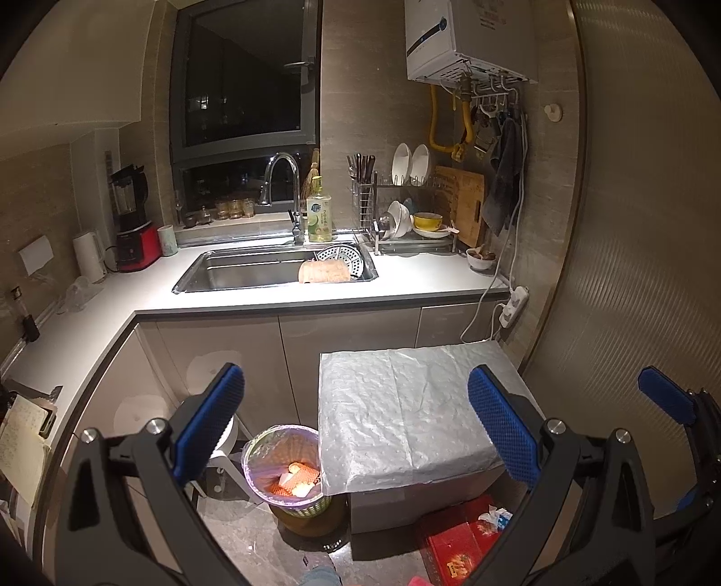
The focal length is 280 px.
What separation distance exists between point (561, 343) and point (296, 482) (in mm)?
908

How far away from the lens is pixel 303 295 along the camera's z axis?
81.2 centimetres

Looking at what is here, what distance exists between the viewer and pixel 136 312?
71.4 centimetres

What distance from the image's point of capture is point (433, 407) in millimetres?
628

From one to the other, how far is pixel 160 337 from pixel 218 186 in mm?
869

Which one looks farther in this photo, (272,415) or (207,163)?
(207,163)

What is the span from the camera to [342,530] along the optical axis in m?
0.78

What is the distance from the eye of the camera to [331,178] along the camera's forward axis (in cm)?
117.5

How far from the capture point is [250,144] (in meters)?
1.15

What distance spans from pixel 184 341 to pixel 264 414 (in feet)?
1.49

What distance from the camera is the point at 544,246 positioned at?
26.87 inches

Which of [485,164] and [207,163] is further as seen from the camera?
[207,163]

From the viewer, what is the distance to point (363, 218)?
3.548 feet

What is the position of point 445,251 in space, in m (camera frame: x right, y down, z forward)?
(0.386, -0.178, 1.132)

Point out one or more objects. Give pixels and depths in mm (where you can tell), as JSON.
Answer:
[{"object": "crumpled wrapper", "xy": [496, 519]}, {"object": "trash bin", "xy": [289, 473], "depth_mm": 762}, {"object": "sink", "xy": [271, 271], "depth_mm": 1219}, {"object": "box", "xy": [406, 415], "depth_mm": 612}, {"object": "red carton", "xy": [460, 541]}]

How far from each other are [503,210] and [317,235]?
779 millimetres

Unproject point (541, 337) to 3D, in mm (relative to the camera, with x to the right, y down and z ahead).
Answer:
(548, 130, 675)

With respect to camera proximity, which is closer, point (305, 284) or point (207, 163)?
point (305, 284)
